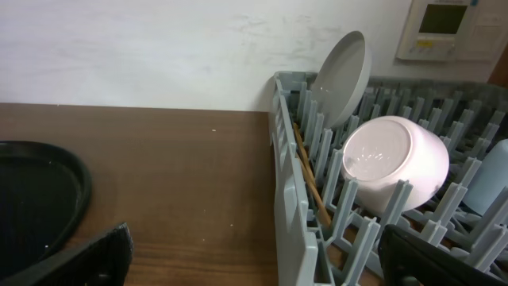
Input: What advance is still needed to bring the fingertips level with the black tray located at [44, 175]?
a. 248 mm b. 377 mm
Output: a. 248 mm
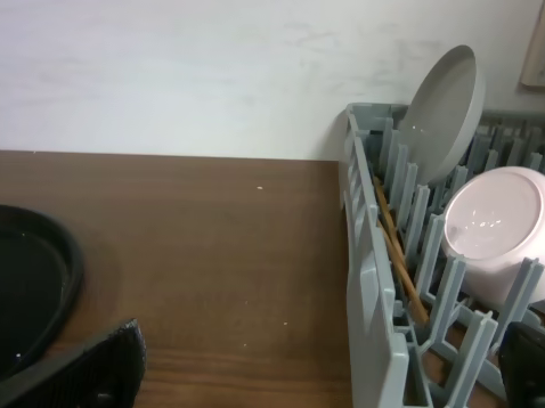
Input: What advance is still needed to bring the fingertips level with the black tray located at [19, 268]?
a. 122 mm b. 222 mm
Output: b. 222 mm
